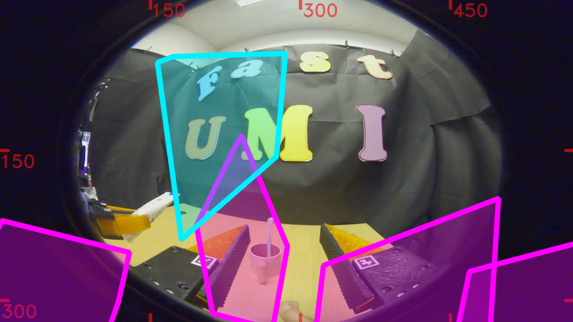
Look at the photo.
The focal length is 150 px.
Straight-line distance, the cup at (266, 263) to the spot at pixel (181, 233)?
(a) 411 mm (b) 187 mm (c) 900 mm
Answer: a
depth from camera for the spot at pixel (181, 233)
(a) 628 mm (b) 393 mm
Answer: b
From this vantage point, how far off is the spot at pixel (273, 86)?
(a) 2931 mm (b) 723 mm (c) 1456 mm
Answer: b
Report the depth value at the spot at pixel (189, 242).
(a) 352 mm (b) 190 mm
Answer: a
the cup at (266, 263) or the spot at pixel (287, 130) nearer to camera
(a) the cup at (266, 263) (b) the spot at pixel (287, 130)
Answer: a
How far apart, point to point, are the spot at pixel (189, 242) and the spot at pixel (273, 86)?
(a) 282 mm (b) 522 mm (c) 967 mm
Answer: c
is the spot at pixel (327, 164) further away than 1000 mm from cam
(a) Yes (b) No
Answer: b
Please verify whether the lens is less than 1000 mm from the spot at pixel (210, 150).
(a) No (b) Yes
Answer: b
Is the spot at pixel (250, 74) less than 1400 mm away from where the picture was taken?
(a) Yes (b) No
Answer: a
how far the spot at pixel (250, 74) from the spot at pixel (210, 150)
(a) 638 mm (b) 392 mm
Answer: a
